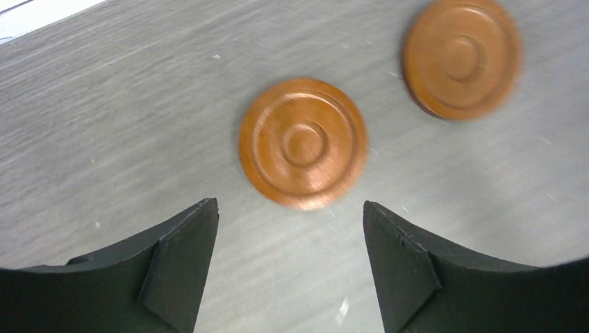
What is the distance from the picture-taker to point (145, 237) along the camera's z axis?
3.66 inches

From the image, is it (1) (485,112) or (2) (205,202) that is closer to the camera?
(2) (205,202)

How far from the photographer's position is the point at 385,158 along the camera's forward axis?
0.27m

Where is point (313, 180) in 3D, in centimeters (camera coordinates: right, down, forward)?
(1.7, 1.0, 25.7)

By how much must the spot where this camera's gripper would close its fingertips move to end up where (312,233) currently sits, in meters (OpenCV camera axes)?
(0.019, 0.040, 0.120)

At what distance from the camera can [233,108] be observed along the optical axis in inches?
9.89

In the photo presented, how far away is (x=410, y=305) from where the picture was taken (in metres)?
0.09

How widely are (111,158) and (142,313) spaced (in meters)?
0.21

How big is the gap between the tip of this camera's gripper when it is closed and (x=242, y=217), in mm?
122

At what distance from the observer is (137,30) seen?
237 millimetres

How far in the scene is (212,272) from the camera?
263 millimetres

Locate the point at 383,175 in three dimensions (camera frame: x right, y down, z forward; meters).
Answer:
(0.080, 0.006, 0.271)

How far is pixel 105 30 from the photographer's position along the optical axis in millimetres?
234

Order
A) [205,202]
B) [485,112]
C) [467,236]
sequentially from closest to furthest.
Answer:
[205,202]
[485,112]
[467,236]

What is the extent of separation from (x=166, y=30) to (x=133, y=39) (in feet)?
0.09

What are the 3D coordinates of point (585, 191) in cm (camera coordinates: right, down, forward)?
(29.0, 2.2, 29.5)

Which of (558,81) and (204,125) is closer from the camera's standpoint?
(204,125)

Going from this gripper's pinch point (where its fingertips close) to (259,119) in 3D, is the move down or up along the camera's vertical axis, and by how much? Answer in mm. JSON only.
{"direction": "up", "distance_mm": 58}

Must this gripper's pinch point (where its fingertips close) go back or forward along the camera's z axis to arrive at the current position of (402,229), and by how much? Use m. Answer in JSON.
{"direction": "back", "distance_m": 0.049}

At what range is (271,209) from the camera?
0.26 meters

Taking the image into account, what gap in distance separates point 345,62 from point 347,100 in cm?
3.5

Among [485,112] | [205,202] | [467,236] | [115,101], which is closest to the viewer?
[205,202]

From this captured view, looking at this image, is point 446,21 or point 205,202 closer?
point 205,202

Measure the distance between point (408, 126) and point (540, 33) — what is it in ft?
0.50

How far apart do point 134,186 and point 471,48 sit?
313 millimetres

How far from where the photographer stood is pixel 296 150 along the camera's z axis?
0.25m
